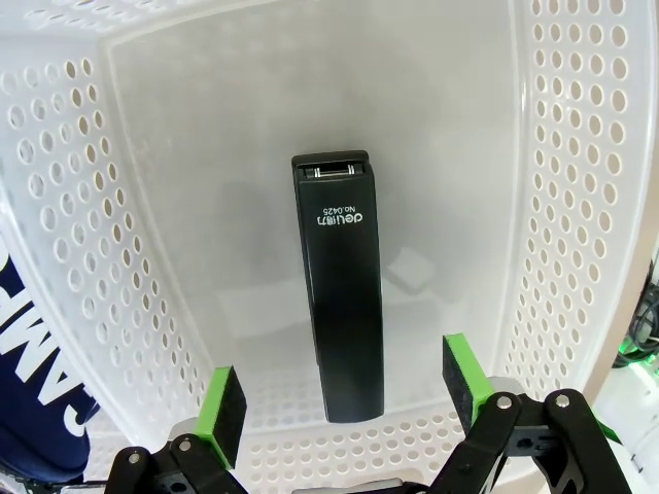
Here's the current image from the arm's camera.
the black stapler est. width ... 2.8 cm
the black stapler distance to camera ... 13.9 cm
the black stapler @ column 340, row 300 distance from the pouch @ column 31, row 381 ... 17.0 cm
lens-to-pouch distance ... 14.3 cm
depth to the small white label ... 19.0 cm
